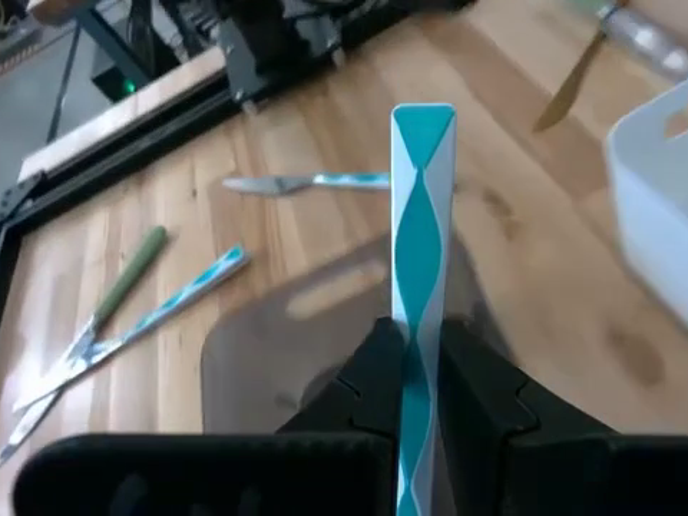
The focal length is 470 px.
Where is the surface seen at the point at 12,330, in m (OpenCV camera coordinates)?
(-0.314, 0.069, 0.462)

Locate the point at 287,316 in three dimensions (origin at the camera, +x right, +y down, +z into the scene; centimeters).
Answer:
(-3.9, 4.1, 32.9)

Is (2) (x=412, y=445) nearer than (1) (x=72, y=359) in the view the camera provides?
Yes

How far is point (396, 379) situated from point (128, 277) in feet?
1.308

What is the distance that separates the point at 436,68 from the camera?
0.408m

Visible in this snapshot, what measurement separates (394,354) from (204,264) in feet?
1.108

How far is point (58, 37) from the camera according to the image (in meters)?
3.983

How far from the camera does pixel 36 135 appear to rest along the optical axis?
120.03 inches

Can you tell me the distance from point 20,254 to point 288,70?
356mm

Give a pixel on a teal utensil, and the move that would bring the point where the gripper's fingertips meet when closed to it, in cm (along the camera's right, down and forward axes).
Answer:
[419,273], offset (-0.4, -1.7, -1.8)

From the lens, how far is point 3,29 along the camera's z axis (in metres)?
4.565

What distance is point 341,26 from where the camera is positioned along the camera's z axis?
47.2cm

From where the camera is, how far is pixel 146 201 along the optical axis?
488 millimetres

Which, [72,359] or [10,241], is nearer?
[72,359]

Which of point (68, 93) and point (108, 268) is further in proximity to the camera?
point (68, 93)

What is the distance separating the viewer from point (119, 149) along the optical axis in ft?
1.823

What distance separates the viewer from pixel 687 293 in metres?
0.191
